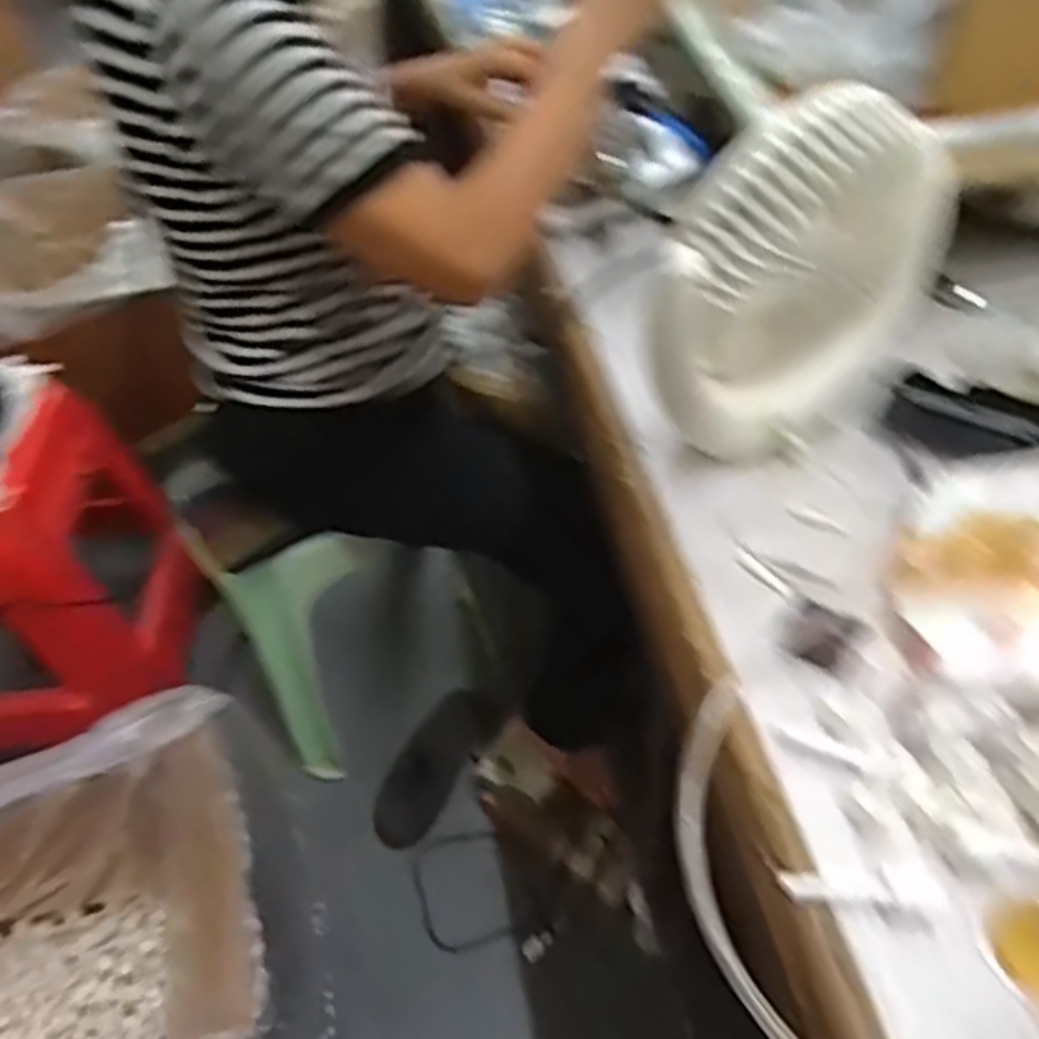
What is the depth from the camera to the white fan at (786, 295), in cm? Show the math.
Edges: (892, 98), (695, 448)
True span across the line of sight ≈ 23.7 cm
Span in the image = sqrt((892 - 695)^2 + (448 - 98)^2) = 402 px
Focal length ≈ 890 px
Depth = focal length * true span / span in the image = 890 * 23.7 / 402 = 52.5 cm
